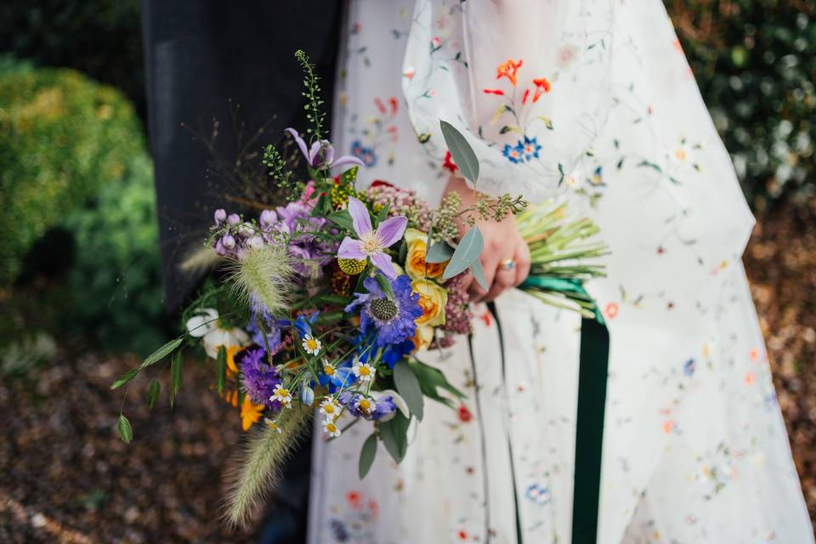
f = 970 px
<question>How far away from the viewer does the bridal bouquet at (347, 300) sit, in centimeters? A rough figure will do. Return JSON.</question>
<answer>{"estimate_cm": 83}</answer>
